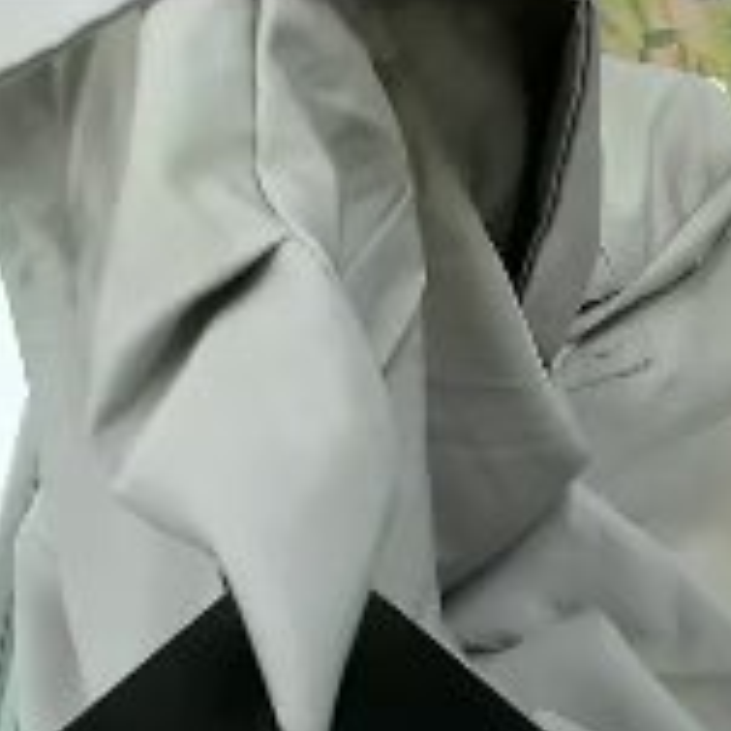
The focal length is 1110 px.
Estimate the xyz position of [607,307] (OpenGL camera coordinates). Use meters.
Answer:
(0.087, 0.021, -0.410)

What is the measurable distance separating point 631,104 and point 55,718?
0.994 feet

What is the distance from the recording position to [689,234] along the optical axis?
0.405 meters

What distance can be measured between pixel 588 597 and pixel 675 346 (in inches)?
4.37

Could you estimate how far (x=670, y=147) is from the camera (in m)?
0.419

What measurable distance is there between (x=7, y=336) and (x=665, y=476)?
320 mm

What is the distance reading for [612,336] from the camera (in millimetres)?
409

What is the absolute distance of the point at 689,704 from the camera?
0.293m

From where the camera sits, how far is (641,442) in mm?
368

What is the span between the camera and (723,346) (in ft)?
1.247

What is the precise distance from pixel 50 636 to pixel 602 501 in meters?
0.192

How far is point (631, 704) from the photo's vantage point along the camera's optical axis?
0.926ft

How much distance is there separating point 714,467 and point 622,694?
0.091 metres

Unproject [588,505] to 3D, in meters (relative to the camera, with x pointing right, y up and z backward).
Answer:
(0.067, -0.043, -0.338)

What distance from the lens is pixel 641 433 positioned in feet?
1.217

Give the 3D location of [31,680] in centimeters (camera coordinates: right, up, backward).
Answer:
(-11.3, -10.6, -36.2)

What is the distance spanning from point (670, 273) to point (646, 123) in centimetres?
6.0

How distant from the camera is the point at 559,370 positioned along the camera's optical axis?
1.340 feet
